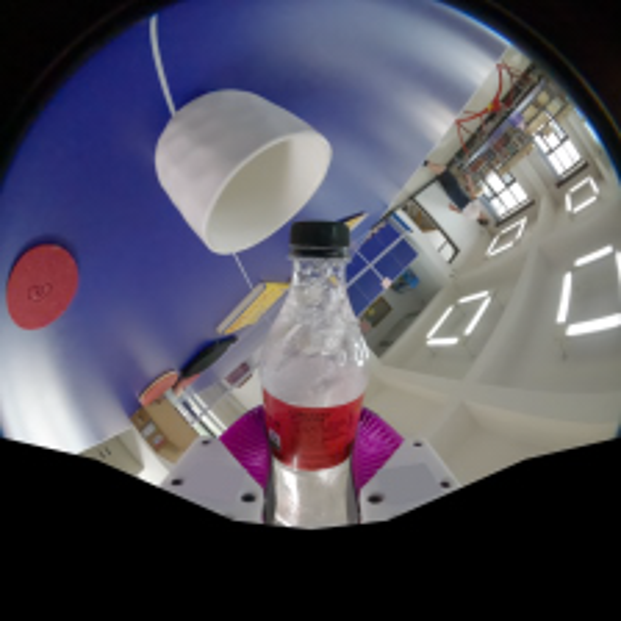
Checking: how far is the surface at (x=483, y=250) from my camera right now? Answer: That's 287.6 inches.
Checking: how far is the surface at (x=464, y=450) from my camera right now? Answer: That's 97.2 inches.
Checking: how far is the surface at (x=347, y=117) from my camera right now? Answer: That's 9.4 inches.
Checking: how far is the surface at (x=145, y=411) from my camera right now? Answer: That's 23.5 inches.
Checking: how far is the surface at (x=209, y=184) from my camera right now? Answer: That's 4.4 inches.
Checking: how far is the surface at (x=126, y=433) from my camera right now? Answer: That's 81.3 inches.
